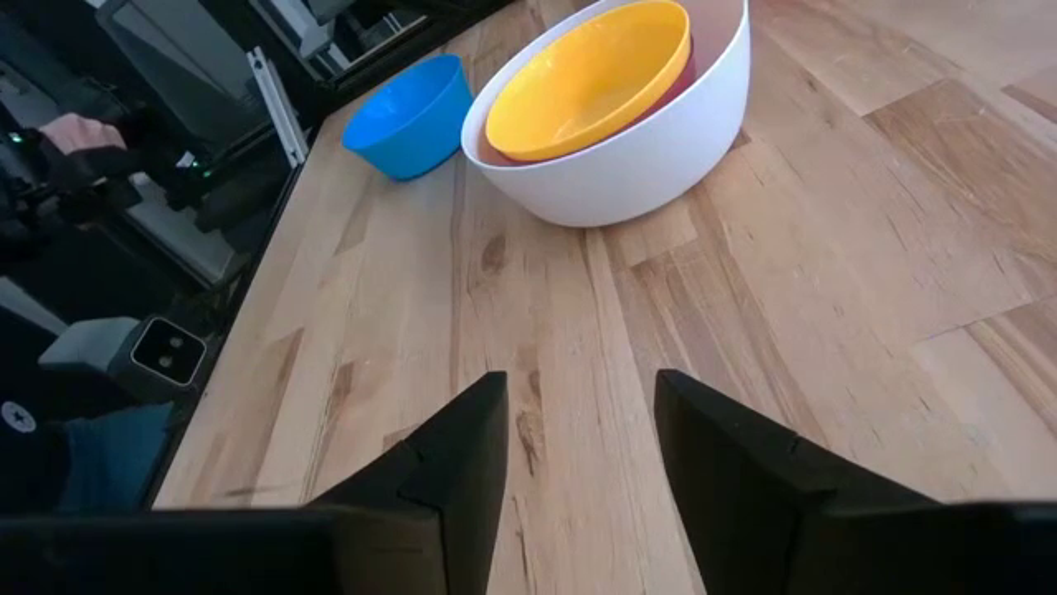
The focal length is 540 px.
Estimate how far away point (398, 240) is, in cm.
39.2
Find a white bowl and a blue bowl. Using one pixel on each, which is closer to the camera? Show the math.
White bowl: at (603, 184), depth ≈ 24.8 cm
Blue bowl: at (405, 126), depth ≈ 40.2 cm
Compare the depths: 24.8 < 40.2
Closer to the camera: white bowl
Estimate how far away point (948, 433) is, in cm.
15.6
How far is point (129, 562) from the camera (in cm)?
3.5
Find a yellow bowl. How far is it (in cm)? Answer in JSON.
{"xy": [592, 81], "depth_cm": 33.7}
